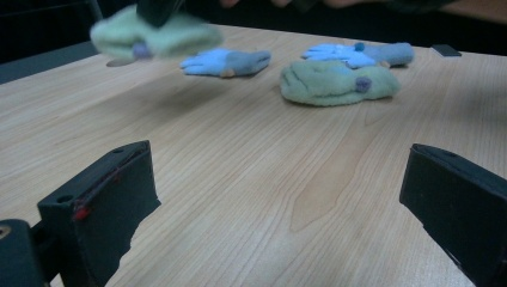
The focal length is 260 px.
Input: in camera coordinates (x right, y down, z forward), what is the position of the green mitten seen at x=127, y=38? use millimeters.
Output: [-109, -91, 223]
